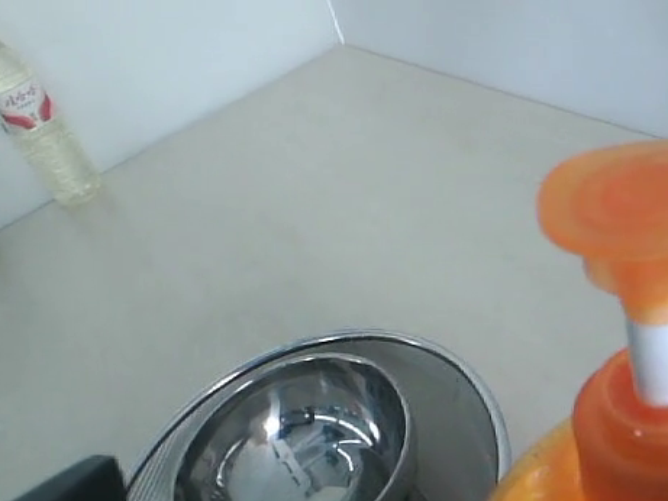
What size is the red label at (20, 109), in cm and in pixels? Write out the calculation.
Actual size: about 5.7 cm
Edge pixels: (0, 119), (48, 97)
Size in pixels = sqrt((48 - 0)^2 + (119 - 97)^2) = 53 px
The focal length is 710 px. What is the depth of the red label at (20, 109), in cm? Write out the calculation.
Distance from the camera = focal length * actual size / size in pixels = 710 * 5.7 / 53 = 76.4 cm
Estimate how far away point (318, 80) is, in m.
1.040
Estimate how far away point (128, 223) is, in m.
0.837
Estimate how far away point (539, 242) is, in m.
0.613
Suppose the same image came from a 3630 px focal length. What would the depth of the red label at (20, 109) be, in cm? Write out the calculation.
Distance from the camera = focal length * actual size / size in pixels = 3630 * 5.7 / 53 = 390.4 cm
